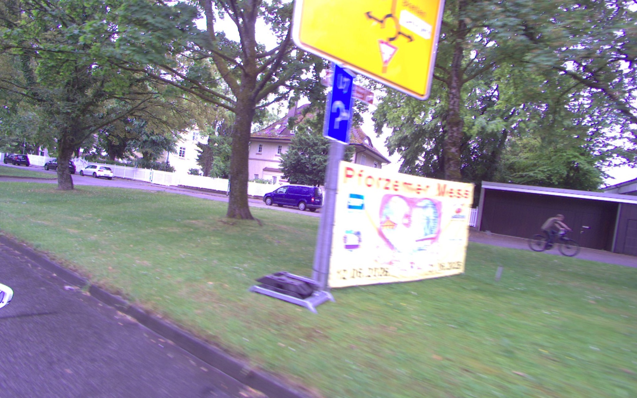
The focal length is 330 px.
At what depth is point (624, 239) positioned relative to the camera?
19307 mm

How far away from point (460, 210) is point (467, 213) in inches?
10.1

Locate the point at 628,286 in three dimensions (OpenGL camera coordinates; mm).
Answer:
(7147, -1750, -7593)

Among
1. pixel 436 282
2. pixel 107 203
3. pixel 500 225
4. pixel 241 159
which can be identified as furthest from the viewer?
pixel 500 225

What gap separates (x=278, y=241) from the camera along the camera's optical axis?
8612 millimetres

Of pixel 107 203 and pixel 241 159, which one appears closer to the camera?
pixel 241 159

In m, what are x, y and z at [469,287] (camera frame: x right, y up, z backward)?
(2.67, -1.36, -5.84)

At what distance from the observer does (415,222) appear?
579 cm

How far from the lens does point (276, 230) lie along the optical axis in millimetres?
10127

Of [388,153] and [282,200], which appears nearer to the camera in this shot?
[282,200]

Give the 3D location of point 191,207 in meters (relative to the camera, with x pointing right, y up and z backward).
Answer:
(-5.79, 0.01, -14.73)

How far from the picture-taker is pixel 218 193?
111 ft

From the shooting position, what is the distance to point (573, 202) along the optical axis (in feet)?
71.9

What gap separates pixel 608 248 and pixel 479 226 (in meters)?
7.50

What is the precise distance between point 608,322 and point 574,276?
13.0 feet

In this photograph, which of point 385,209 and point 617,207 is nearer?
point 385,209

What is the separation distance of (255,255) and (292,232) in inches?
130

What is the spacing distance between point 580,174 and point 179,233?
28.7m

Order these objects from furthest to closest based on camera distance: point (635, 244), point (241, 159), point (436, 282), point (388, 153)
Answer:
1. point (388, 153)
2. point (635, 244)
3. point (241, 159)
4. point (436, 282)

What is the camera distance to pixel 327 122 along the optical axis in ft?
13.3

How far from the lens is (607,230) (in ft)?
69.1

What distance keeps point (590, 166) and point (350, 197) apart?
90.0ft

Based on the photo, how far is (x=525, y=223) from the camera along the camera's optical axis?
2316 cm
